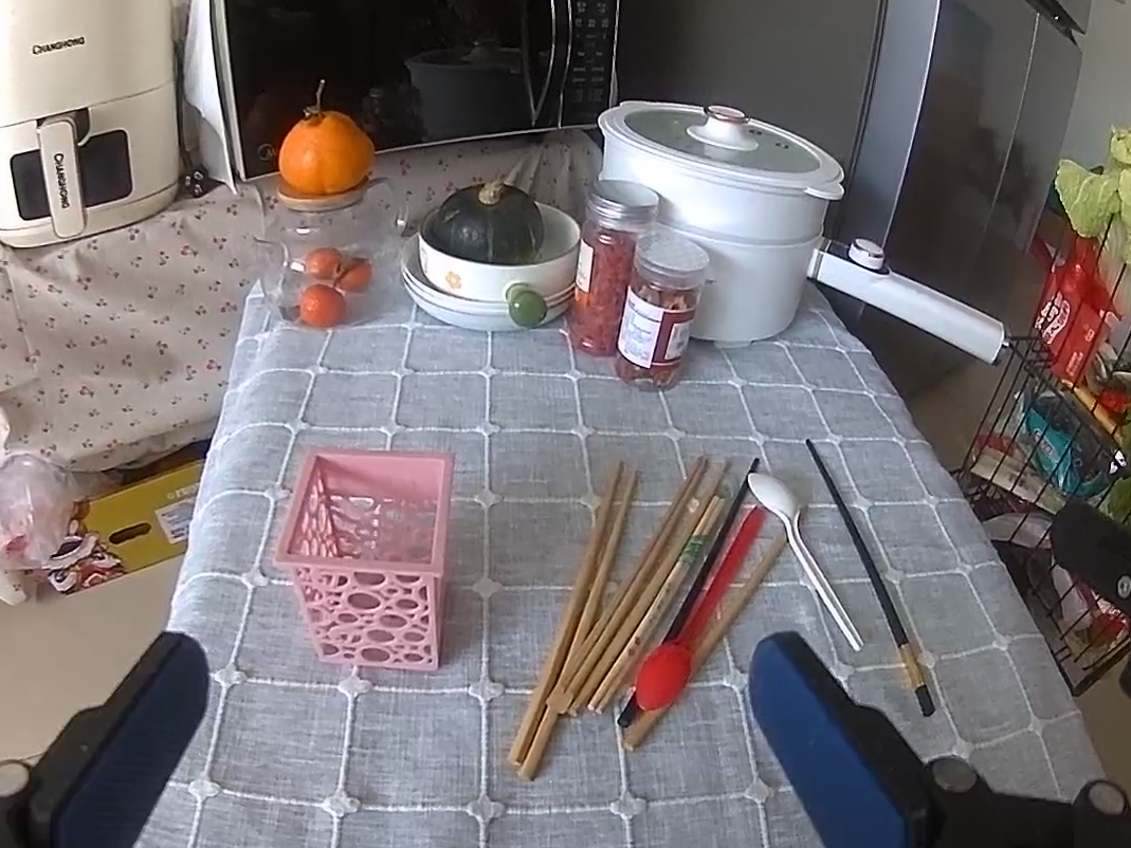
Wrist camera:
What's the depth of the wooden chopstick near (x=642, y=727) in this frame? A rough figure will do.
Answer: about 31 centimetres
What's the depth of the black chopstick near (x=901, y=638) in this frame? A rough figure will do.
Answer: about 34 centimetres
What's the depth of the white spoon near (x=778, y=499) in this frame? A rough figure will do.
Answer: about 42 centimetres
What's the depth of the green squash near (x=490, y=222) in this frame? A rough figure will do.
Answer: about 53 centimetres
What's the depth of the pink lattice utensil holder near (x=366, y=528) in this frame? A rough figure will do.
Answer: about 36 centimetres
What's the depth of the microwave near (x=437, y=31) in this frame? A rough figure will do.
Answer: about 55 centimetres
